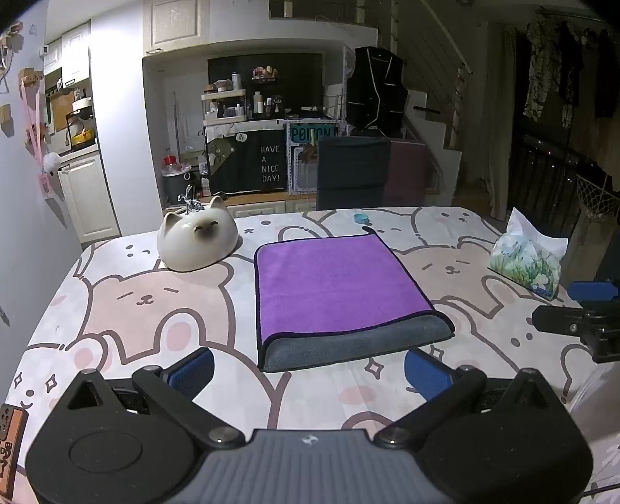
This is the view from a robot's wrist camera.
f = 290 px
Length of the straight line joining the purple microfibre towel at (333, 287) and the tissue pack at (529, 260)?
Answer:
43.7 cm
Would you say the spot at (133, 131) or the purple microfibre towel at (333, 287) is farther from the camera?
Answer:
The spot at (133, 131)
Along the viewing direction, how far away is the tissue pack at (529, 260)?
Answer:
49.2 cm
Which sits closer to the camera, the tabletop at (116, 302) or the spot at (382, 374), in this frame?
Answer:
The spot at (382, 374)
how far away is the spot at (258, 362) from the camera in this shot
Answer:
37.8 cm
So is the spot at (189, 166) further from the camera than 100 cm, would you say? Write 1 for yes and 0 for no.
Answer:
1
